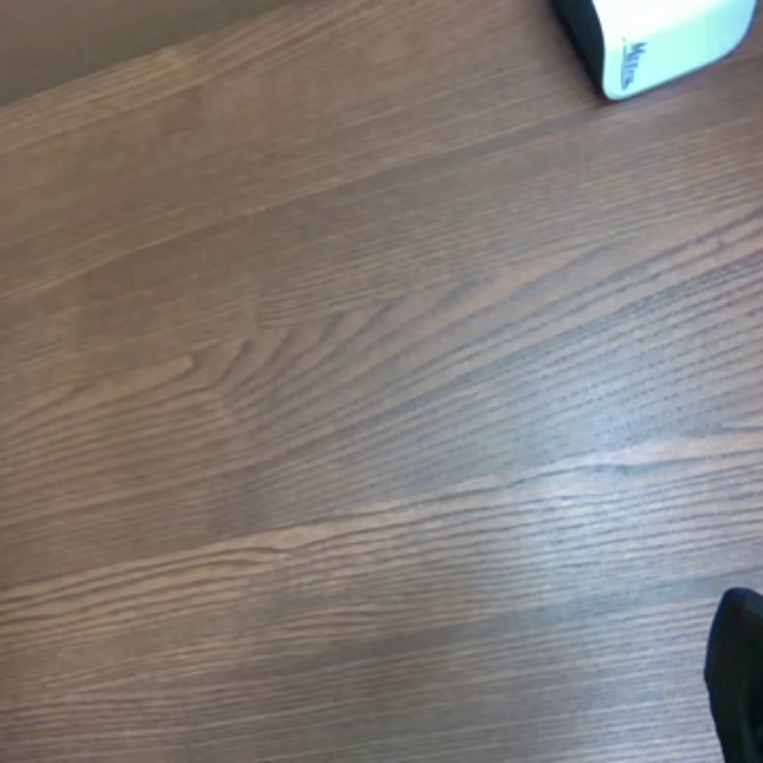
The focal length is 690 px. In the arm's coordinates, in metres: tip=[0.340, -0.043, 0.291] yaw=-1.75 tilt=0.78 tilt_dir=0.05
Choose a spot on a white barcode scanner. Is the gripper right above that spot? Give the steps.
White barcode scanner: at (645, 41)
Spot straight below the gripper: (450, 605)
Error right in the image: about 0.125 m
Error up in the image: about 0.308 m
Image right, in the arm's axes = (cos(yaw), sin(yaw)) = (cos(-1.75), sin(-1.75)) = (-0.178, -0.984)
Image up, in the arm's axes = (-sin(yaw), cos(yaw)) = (0.984, -0.178)
Move = error right * image right + error up * image up = 0.125 * (-0.178, -0.984) + 0.308 * (0.984, -0.178) = (0.281, -0.178) m
Target = tip + move = (0.340, -0.043) + (0.281, -0.178) = (0.621, -0.221) m
Distance to move = sqrt(0.281^2 + (-0.178)^2) = 0.333 m
Lined up (within 0.02 m)? 0.333 >= 0.02, so no
